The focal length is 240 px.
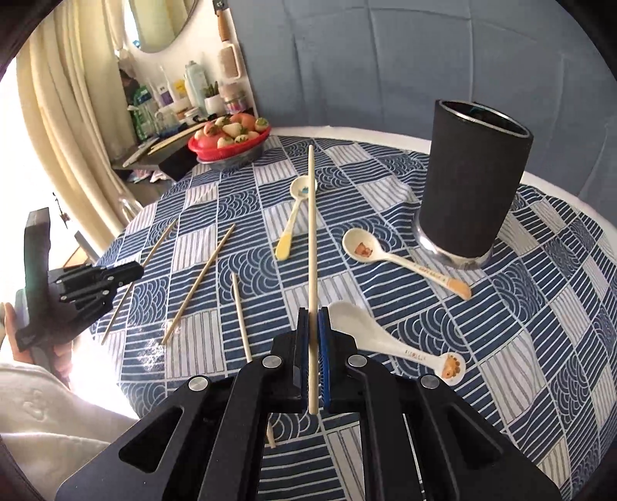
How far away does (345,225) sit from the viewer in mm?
299

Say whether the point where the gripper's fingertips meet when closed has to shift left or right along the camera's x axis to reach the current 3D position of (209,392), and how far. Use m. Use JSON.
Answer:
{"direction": "left", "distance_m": 0.033}

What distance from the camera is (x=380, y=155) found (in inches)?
16.02

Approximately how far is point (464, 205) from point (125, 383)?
0.411 m

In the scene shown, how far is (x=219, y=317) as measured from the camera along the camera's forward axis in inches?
9.25

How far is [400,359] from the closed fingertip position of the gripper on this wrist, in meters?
0.108

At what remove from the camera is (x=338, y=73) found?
0.418 metres

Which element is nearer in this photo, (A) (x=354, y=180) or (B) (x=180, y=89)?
(A) (x=354, y=180)

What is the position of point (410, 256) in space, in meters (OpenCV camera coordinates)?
(0.115, -0.001, 0.247)

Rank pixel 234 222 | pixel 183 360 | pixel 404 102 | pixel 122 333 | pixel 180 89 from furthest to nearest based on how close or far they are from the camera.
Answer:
pixel 180 89
pixel 404 102
pixel 234 222
pixel 122 333
pixel 183 360

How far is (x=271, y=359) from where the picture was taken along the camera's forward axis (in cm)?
8.1

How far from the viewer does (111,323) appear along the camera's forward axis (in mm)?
240

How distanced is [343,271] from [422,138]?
0.410 metres

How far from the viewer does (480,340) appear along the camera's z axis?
0.172 metres

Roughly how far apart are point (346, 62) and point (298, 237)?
1.394ft

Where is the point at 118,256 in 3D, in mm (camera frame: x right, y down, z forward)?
(-349, 0, 337)

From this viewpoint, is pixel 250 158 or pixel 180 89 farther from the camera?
pixel 180 89

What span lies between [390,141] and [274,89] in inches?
13.61

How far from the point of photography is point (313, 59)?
1.362 ft

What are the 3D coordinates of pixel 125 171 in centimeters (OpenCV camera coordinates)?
(-79.4, -37.2, 76.1)

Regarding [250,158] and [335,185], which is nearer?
[335,185]

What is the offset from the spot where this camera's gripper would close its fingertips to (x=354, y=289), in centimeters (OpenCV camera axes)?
(4.6, -0.4, 10.5)

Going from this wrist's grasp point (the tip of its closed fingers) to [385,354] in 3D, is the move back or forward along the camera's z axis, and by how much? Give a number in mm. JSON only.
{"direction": "forward", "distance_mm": 56}

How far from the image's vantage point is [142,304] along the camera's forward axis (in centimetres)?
25.9

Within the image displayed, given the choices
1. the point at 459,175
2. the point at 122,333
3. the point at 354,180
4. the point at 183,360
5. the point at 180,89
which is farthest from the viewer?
the point at 180,89

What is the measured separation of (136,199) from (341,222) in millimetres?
974

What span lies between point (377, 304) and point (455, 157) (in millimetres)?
157
